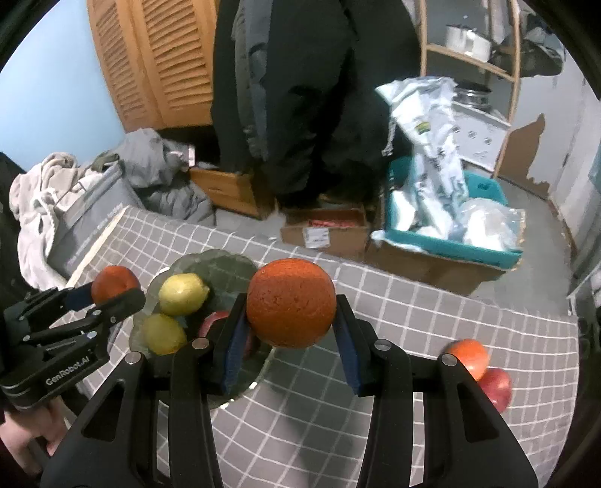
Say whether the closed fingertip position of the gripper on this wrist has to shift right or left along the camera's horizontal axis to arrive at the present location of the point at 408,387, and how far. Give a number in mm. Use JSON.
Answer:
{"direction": "right", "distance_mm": 33}

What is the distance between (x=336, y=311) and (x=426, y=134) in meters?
0.412

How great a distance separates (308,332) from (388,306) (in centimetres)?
24.8

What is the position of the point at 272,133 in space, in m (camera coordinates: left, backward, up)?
(0.040, -0.462, 0.237)

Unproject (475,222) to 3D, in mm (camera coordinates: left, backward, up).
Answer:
(-409, -391, 45)

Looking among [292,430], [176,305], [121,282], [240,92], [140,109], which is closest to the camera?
[121,282]

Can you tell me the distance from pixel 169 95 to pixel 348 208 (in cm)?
75.6

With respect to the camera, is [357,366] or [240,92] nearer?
[357,366]

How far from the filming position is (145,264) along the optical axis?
16.30 inches

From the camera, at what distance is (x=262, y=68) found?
1.274ft

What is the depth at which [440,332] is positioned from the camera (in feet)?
0.871

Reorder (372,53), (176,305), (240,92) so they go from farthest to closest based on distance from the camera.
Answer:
1. (240,92)
2. (372,53)
3. (176,305)

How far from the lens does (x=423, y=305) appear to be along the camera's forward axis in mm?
286

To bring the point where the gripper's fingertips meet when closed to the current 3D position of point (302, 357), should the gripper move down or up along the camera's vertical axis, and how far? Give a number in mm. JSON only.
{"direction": "down", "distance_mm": 105}

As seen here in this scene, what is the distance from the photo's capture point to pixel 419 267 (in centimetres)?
46.1

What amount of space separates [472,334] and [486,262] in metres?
0.222

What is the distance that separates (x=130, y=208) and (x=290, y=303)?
595 mm

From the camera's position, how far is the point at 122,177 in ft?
1.628

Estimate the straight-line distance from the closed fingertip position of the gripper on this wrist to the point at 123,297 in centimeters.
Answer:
12.4

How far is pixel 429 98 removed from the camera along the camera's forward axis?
1.154 ft

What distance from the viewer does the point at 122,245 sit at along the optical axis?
443mm

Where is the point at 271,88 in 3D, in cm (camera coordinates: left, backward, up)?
(3.8, -38.7, 30.8)

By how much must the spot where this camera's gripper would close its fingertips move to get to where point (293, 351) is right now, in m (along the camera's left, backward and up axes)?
(-0.003, -0.140, -0.100)

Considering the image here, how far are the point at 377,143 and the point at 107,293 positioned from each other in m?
0.537

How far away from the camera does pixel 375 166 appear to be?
1.664 ft

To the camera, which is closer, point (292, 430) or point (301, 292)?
point (301, 292)

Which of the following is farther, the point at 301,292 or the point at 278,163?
the point at 278,163
